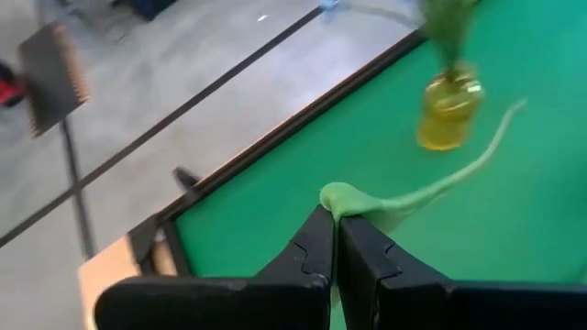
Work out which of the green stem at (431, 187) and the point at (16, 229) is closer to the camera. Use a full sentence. Between the green stem at (431, 187) and the point at (16, 229), the lens is nearest to the green stem at (431, 187).
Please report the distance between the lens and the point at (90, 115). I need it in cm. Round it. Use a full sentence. The point at (90, 115) appears at a camera distance of 192 centimetres.
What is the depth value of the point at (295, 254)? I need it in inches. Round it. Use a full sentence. The point at (295, 254) appears at a camera distance of 3 inches.
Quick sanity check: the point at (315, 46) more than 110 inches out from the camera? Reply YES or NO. NO
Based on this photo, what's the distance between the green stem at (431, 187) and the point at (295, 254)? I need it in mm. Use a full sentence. The green stem at (431, 187) and the point at (295, 254) sit about 379 millimetres from each other.
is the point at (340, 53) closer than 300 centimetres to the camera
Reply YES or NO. YES
